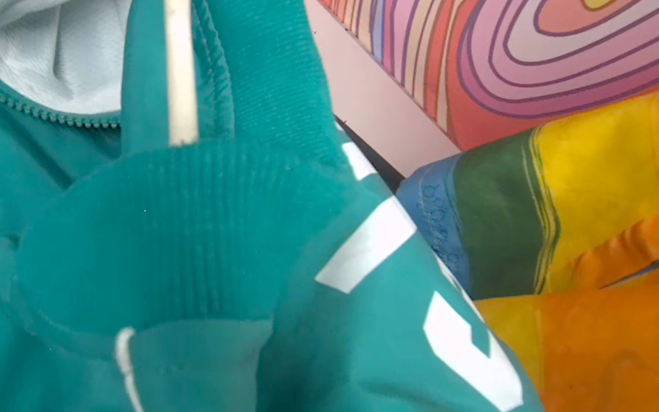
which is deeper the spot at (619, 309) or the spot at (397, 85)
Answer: spot at (397, 85)
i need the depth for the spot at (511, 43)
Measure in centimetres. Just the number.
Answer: 61.9
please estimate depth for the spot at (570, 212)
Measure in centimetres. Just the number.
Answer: 32.5
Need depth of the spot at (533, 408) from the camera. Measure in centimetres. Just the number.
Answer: 13.4
